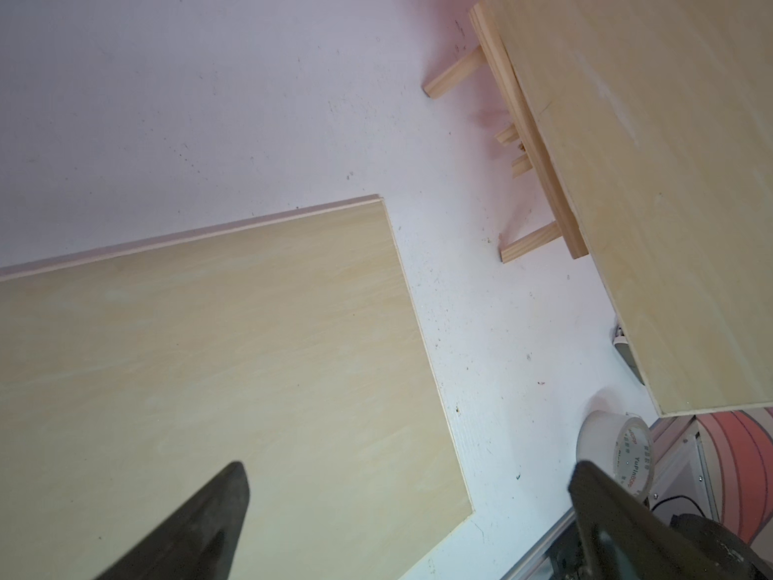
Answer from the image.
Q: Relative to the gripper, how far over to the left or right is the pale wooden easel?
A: Right 0.071 m.
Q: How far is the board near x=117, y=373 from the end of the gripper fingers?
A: 0.210 m.
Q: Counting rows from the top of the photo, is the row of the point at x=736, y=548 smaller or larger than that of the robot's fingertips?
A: Larger.
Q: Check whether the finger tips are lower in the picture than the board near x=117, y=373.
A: Yes.
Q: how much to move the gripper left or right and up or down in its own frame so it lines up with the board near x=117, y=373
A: Left 0.179 m; down 0.045 m.
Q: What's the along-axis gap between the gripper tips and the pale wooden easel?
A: 0.279 m.
